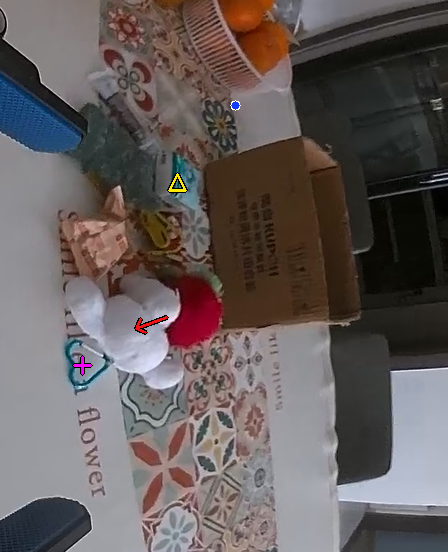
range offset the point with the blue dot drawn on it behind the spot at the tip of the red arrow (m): 0.334
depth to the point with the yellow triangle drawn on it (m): 0.463
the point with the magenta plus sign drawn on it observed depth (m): 0.369
